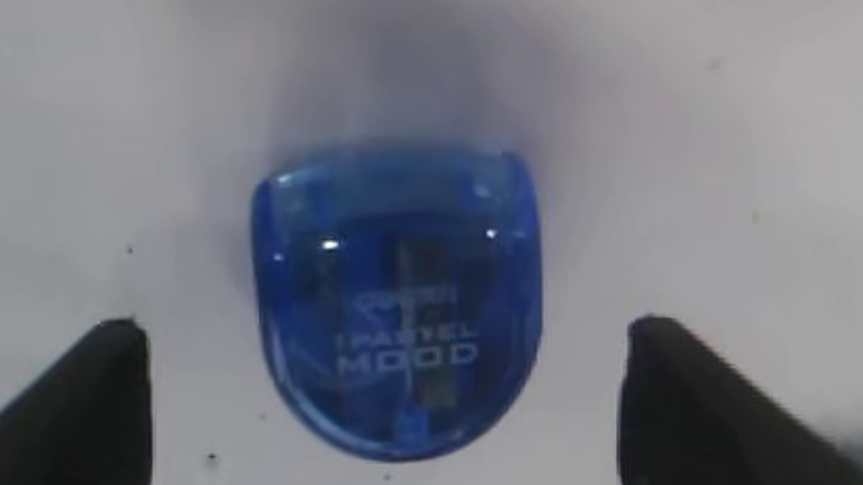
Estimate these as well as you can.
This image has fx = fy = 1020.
Straight-line range from the fingertips to the translucent blue pencil sharpener: 1.7 centimeters.
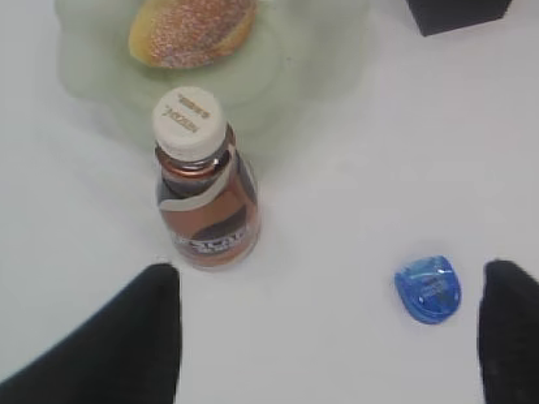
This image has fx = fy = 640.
Straight-line range from the fingertips to the translucent blue pencil sharpener: 29.6 centimeters.
